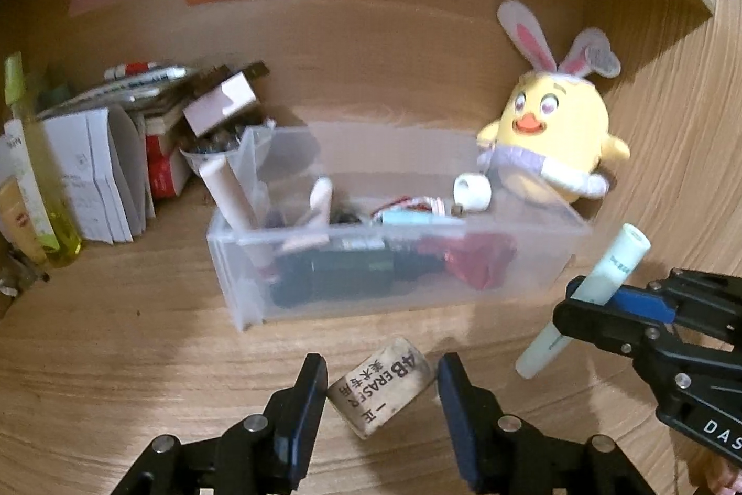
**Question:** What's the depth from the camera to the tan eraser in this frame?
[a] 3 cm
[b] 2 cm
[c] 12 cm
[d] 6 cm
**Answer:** [c] 12 cm

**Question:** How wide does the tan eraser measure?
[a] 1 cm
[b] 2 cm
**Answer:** [b] 2 cm

